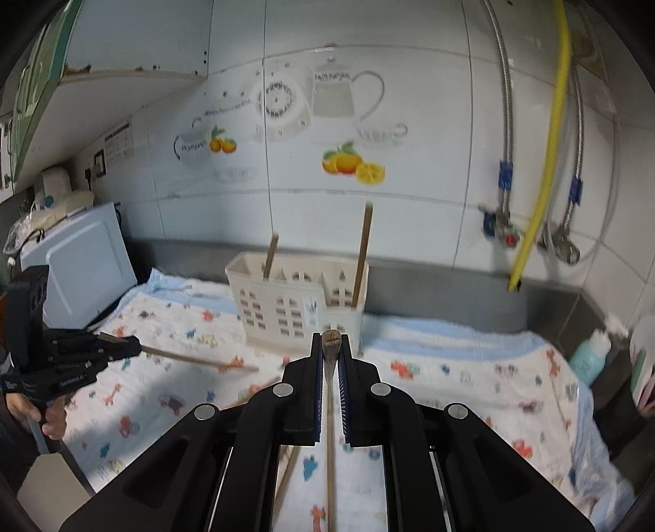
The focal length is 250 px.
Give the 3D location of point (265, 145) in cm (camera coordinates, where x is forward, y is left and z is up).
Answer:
(38.1, 10.6, 22.7)

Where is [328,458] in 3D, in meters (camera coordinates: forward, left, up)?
(0.240, -0.002, -0.211)

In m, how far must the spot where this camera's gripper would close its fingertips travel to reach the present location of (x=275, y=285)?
0.198

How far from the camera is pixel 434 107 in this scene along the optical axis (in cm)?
28.3

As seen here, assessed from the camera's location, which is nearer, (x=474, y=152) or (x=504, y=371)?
(x=474, y=152)

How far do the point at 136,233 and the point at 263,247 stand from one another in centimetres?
46.6

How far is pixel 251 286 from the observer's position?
329mm

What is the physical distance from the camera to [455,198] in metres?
0.344

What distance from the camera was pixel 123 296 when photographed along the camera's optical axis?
52.2 centimetres

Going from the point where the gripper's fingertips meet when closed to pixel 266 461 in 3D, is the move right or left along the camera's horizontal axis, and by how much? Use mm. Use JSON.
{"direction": "left", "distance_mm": 16}

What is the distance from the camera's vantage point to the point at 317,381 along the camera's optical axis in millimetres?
86

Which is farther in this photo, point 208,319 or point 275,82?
point 208,319

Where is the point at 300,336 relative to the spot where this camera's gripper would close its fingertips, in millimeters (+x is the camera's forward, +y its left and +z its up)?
(230, 40, -48)

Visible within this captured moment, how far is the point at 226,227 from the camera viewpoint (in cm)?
48.6

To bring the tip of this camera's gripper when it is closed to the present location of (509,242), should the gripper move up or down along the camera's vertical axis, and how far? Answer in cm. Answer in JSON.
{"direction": "up", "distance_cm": 8.6}

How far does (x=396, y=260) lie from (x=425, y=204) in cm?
11.0

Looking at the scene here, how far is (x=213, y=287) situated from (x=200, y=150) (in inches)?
11.52

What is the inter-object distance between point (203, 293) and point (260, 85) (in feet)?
1.440

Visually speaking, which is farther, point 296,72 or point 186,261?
point 186,261

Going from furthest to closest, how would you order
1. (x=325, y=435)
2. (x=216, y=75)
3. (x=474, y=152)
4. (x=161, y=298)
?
1. (x=161, y=298)
2. (x=216, y=75)
3. (x=474, y=152)
4. (x=325, y=435)

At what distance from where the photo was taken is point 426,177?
34.2 centimetres

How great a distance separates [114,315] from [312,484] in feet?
1.896

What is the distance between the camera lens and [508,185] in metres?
0.273

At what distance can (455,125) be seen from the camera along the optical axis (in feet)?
0.940

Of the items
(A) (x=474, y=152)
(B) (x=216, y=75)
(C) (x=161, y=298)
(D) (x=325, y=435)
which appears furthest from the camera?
(C) (x=161, y=298)

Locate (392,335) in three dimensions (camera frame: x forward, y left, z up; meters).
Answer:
(0.419, -0.114, -0.100)

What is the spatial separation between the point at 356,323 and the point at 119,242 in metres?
0.619
